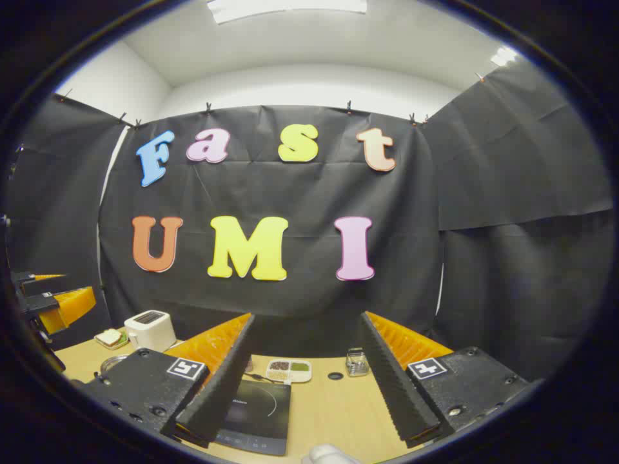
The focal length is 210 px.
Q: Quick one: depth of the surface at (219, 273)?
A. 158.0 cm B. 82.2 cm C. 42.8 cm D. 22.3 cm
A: B.
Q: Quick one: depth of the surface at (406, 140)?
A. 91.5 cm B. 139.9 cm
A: A.
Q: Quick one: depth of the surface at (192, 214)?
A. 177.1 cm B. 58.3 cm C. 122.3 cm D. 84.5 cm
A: D.
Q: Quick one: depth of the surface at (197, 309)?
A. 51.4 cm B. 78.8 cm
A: B.
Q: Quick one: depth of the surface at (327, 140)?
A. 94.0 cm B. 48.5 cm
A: A.
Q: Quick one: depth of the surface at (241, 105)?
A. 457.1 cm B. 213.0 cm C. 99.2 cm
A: C.
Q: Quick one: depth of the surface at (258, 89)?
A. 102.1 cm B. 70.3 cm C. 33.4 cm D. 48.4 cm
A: A.
